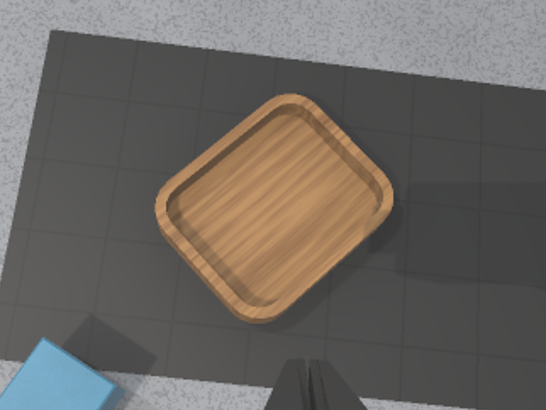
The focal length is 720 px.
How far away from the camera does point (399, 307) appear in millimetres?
410

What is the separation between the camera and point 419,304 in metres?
0.411

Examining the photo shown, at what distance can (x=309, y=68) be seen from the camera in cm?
45.3

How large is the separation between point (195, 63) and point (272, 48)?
0.049 metres

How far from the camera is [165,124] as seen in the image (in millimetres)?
433

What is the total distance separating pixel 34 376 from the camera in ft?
1.113

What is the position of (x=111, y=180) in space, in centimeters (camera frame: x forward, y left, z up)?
(41.9, 9.4, 1.4)

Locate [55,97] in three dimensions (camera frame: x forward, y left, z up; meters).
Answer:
(0.432, 0.130, 0.064)

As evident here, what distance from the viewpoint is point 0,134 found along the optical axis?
424 millimetres

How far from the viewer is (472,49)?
46.9cm

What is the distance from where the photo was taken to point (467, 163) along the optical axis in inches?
17.39

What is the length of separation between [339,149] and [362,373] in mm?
130
